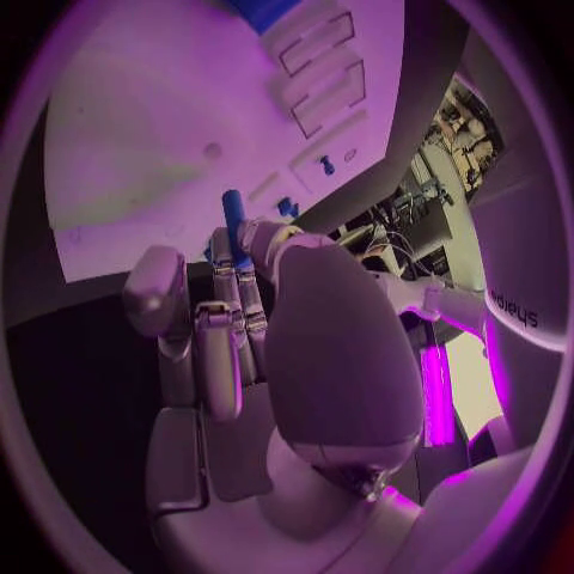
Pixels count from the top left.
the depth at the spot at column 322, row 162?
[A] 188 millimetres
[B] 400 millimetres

A

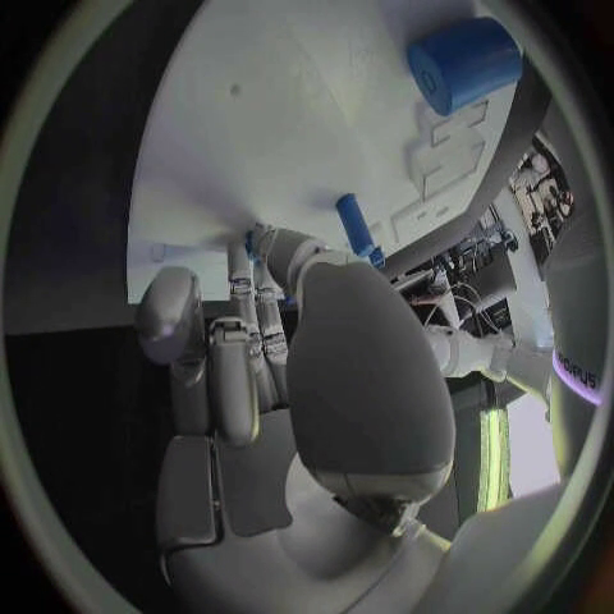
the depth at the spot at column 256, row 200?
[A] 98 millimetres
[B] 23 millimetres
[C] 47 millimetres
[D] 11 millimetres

A

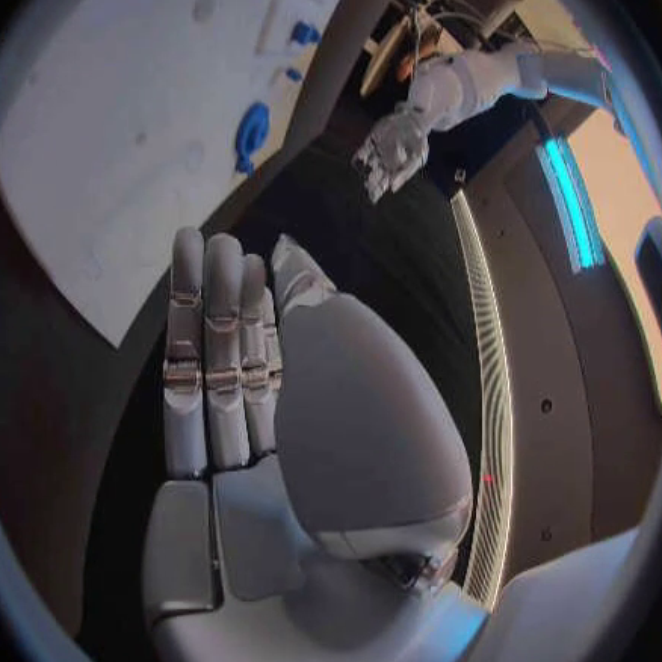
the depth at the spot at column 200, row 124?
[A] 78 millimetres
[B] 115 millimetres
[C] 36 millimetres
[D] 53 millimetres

B

